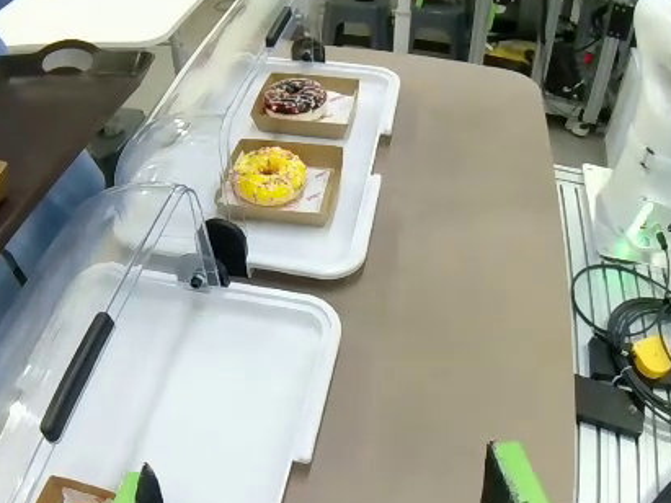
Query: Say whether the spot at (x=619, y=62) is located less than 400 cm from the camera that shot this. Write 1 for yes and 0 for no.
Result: 1
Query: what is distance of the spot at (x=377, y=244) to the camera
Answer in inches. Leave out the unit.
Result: 27.6
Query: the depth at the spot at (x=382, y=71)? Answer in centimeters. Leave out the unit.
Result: 93.3
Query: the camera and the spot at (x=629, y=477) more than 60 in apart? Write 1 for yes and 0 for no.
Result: 0
